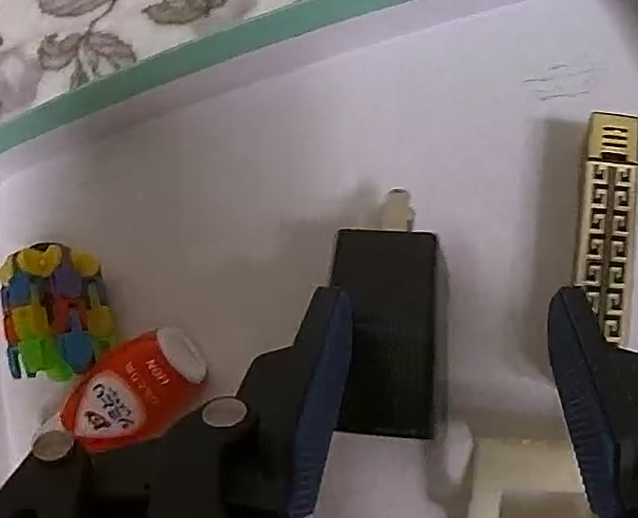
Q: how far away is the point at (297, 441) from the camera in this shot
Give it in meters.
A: Roughly 0.081 m
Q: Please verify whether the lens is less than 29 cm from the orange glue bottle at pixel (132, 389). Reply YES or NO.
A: YES
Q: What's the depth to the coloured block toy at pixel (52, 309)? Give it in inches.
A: Roughly 6.8 in
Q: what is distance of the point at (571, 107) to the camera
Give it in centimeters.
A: Roughly 17.1 cm
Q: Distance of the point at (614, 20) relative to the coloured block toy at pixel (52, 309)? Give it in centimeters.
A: Roughly 21.3 cm
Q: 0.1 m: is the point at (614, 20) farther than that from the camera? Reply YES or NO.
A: YES
